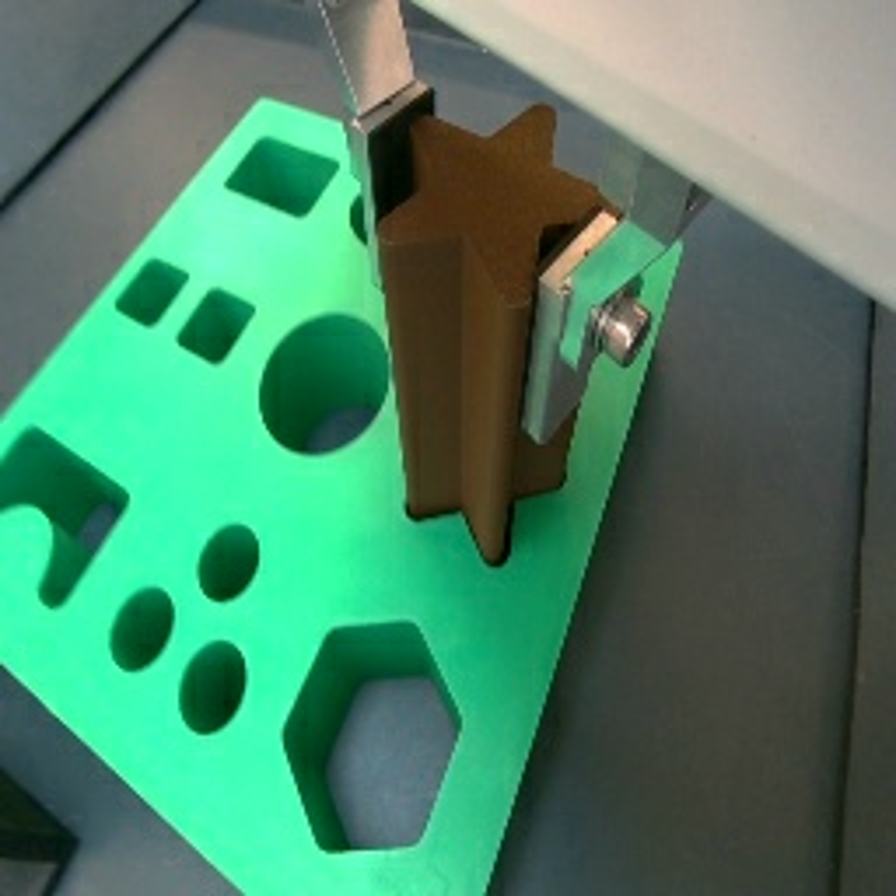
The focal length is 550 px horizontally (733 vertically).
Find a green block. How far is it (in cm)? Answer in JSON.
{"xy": [204, 593], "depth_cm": 18.6}
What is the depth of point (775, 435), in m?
0.247
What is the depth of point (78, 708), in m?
0.170
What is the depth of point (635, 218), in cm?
10.0
